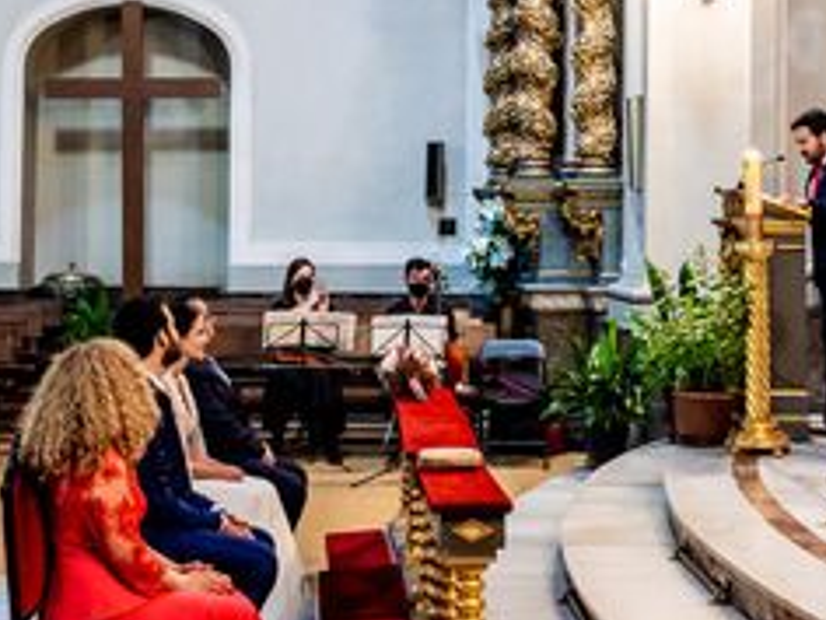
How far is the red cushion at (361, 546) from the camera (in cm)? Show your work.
Endpoints: (325, 555), (394, 547)
Real span: about 26.5 cm
Apparent span = sqrt((394 - 325)^2 + (555 - 547)^2) = 69 px
Focal length: about 1690 px
Depth = focal length * real span / apparent span = 1690 * 26.5 / 69 = 649.1 cm
